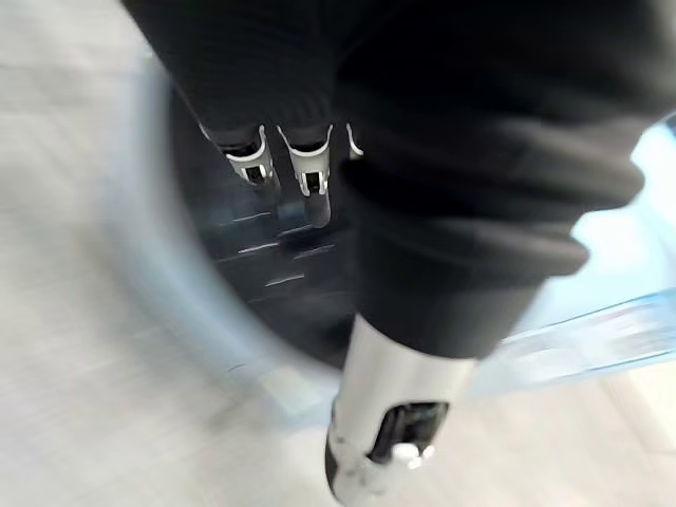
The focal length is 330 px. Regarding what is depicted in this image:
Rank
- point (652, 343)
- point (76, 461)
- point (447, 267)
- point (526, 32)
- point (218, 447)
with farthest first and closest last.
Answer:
point (218, 447)
point (76, 461)
point (652, 343)
point (447, 267)
point (526, 32)

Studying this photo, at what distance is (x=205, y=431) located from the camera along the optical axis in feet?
1.906

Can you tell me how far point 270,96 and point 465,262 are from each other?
5.3 cm

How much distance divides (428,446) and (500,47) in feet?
0.268

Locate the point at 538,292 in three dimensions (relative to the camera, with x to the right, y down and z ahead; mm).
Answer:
(39, 4, 68)

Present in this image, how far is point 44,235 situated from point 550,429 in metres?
1.153

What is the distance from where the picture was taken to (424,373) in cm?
7.3

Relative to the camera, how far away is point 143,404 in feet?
1.739

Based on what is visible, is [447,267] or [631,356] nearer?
[447,267]

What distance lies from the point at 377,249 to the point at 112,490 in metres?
0.608

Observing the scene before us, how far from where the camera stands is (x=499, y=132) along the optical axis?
49mm

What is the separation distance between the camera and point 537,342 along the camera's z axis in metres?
0.331

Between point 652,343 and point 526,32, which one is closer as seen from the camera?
point 526,32

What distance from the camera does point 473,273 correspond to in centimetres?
6.2

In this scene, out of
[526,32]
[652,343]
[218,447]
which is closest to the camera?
[526,32]

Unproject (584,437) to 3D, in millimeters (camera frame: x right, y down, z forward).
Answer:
(636, 440, 883)

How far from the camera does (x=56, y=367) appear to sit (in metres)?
0.473

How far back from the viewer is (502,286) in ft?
0.210

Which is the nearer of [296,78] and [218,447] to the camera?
[296,78]

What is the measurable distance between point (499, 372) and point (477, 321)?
0.342 metres

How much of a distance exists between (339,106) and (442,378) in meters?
0.061

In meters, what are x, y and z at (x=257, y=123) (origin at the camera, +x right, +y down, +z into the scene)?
(-0.022, -0.038, 0.084)

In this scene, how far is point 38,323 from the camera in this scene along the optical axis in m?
0.476
